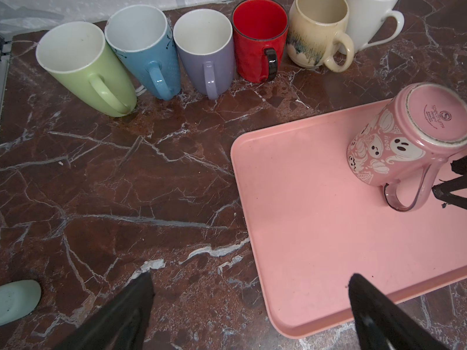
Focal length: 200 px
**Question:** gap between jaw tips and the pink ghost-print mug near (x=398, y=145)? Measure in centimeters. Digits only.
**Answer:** 22.4

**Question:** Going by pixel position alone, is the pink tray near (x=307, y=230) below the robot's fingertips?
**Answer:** no

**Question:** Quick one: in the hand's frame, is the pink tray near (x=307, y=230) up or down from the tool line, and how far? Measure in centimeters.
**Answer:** 10.7 down

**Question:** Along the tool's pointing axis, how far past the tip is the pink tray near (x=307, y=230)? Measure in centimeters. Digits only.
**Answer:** 15.5

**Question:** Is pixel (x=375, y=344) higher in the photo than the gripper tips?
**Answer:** no

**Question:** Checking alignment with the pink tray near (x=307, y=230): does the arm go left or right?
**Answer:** right

